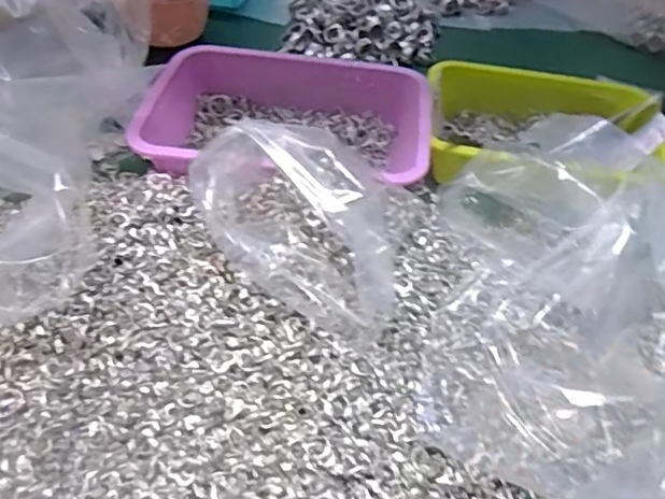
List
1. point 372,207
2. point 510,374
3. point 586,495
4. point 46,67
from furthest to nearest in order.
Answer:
point 46,67, point 372,207, point 510,374, point 586,495

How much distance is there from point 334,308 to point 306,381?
0.065 meters

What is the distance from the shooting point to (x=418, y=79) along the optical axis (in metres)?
0.726

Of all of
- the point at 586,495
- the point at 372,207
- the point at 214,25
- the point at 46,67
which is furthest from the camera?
the point at 214,25

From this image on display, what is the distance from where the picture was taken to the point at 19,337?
501 millimetres

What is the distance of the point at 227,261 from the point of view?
1.696 ft

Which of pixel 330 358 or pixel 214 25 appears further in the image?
pixel 214 25

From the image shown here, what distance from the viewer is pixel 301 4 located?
100.7cm

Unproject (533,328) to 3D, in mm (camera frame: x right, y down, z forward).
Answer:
(160, 63, 502)

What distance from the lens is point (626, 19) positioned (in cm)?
102.0

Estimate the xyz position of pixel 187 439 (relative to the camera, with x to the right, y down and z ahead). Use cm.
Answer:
(-10.4, 13.7, 45.4)

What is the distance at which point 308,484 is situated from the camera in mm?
420

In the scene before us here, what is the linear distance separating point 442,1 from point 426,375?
0.769m

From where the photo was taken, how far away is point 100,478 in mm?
442

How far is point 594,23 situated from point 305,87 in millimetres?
556

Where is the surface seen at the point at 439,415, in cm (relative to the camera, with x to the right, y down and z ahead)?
(7.9, 12.2, 46.4)

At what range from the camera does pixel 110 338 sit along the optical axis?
1.646 feet

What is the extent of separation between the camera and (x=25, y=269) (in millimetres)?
533

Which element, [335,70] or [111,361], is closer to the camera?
[111,361]

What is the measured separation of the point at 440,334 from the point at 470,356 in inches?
1.11

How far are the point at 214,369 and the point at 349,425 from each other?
108mm

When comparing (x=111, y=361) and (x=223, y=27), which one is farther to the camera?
(x=223, y=27)

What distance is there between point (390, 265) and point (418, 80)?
0.978 feet
